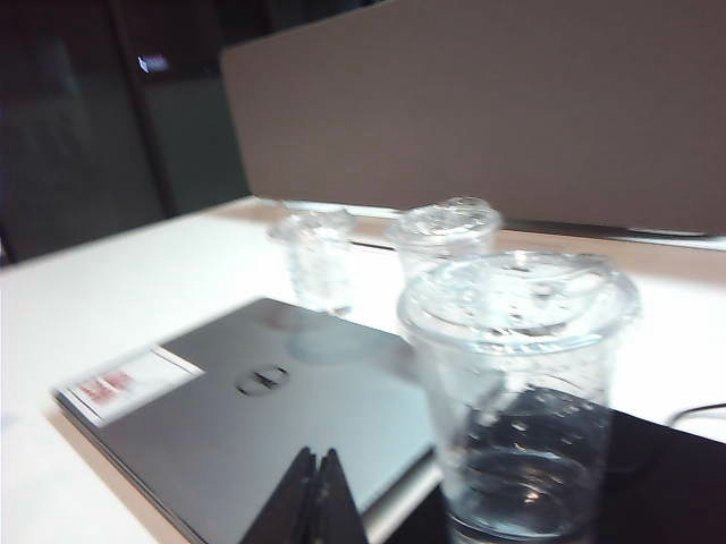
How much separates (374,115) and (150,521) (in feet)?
2.224

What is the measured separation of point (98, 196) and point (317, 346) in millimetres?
2781

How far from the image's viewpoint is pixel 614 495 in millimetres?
287

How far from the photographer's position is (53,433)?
1.412ft

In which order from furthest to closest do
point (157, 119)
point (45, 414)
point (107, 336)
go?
1. point (157, 119)
2. point (107, 336)
3. point (45, 414)

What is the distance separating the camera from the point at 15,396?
501mm

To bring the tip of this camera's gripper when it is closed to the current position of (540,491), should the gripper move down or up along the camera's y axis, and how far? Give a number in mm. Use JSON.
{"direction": "down", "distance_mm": 54}

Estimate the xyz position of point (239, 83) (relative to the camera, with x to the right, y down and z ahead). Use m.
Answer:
(-0.267, -0.386, 1.067)

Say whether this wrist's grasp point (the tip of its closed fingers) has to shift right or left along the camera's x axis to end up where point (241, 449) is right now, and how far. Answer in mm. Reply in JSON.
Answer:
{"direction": "left", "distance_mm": 78}

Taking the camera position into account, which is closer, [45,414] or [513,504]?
[513,504]

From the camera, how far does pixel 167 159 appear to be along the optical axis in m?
3.026

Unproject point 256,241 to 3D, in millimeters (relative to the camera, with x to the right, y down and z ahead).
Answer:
(-199, -50, 910)

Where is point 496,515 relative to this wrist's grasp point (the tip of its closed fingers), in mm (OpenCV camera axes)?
(63, 67, 124)

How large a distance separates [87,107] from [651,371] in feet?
9.880

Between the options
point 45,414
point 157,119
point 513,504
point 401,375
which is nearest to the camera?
point 513,504

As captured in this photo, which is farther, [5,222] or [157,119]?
[157,119]

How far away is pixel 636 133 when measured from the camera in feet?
1.917

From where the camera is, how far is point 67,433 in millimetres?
427

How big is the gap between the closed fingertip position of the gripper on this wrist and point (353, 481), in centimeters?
22.8

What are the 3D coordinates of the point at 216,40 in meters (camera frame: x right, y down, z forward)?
(-0.927, -1.393, 3.134)

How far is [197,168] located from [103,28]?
857 millimetres

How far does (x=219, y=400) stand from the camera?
1.347ft

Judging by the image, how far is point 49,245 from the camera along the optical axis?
268.9cm

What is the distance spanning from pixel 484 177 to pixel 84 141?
264.5cm

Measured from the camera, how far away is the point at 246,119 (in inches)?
43.49

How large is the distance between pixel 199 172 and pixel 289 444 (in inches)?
121.47
